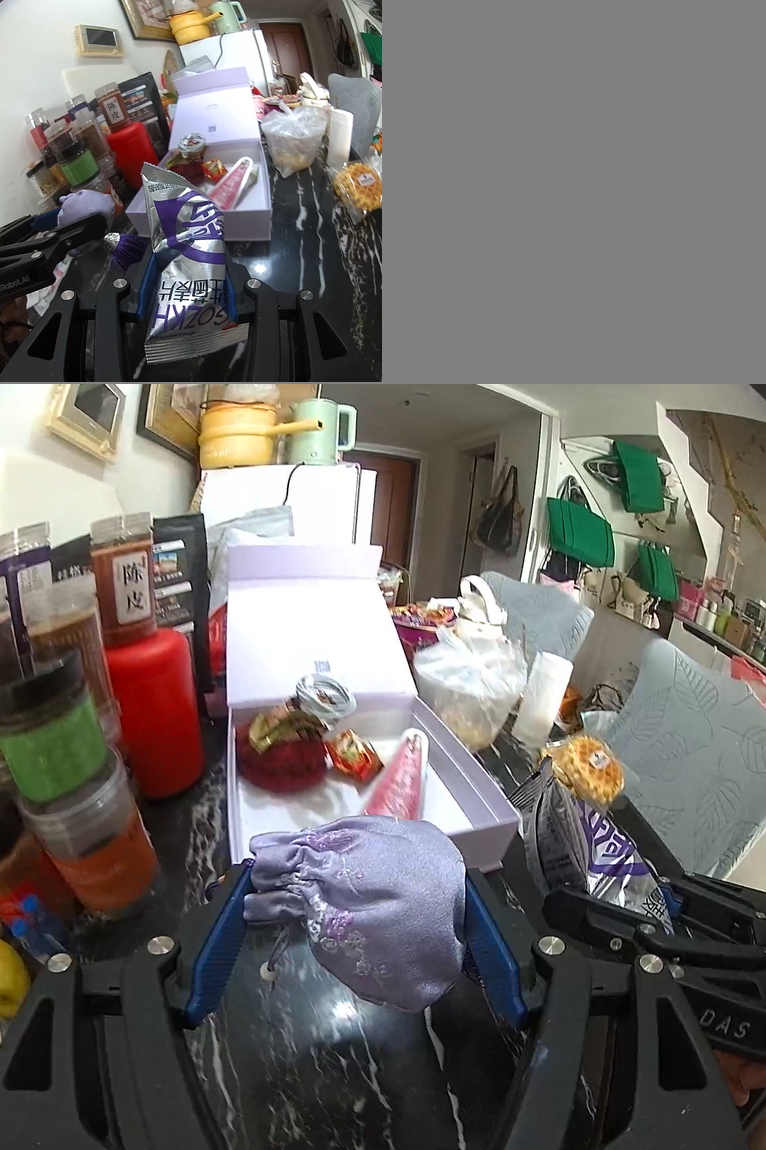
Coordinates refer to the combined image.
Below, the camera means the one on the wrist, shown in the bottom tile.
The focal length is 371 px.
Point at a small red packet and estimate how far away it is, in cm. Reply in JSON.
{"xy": [355, 759], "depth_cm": 37.6}
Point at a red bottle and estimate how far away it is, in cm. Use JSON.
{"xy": [161, 711], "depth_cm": 29.6}
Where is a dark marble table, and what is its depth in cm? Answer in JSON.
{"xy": [305, 1059], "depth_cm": 17.4}
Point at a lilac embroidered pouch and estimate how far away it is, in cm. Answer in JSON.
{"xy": [360, 910], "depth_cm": 9.1}
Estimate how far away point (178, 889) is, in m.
0.263
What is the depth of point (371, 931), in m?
0.088
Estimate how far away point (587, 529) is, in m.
1.344
